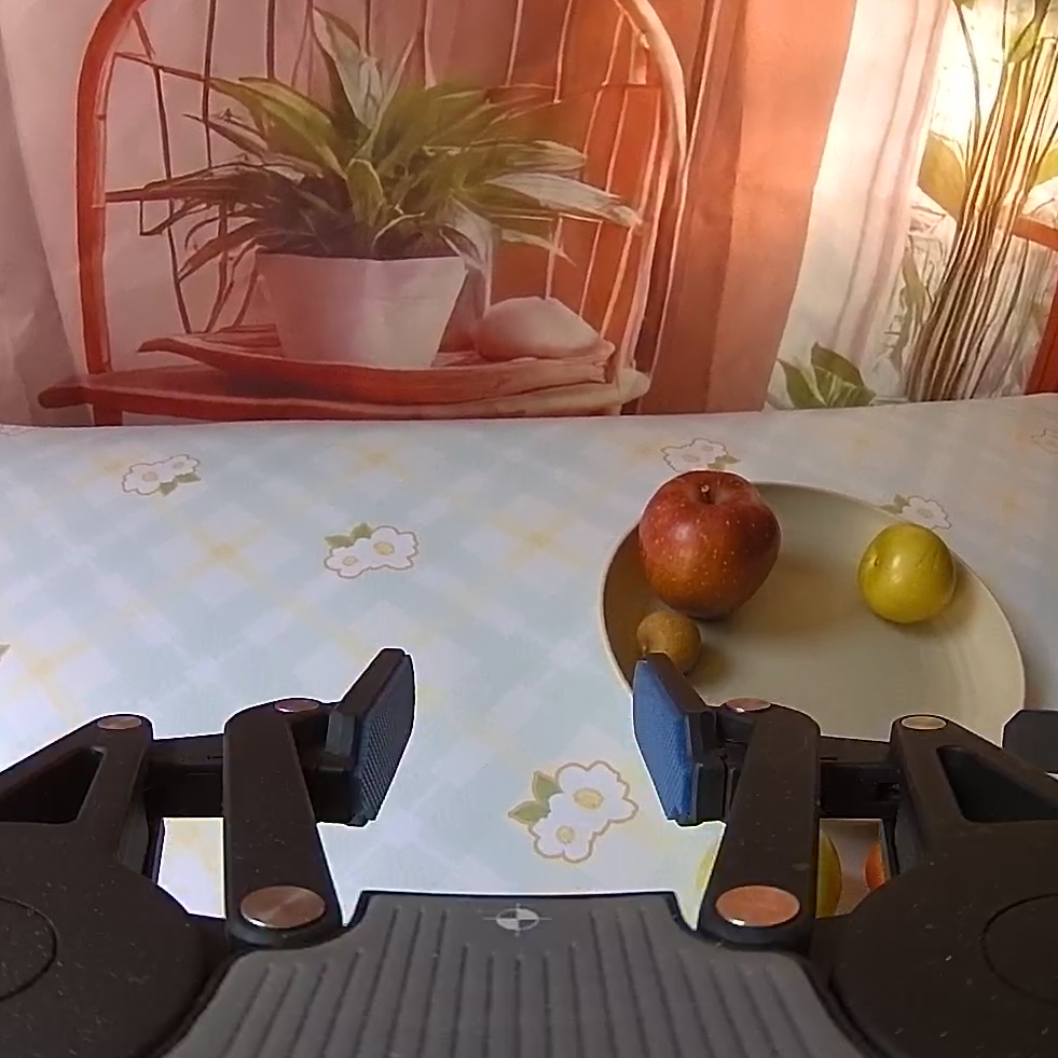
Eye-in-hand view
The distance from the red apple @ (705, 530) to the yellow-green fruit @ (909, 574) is 11 cm.
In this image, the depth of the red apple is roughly 32 cm.
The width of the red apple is 6 cm.
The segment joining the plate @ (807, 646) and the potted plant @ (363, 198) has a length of 38 cm.
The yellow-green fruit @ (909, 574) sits 33 cm from the camera.
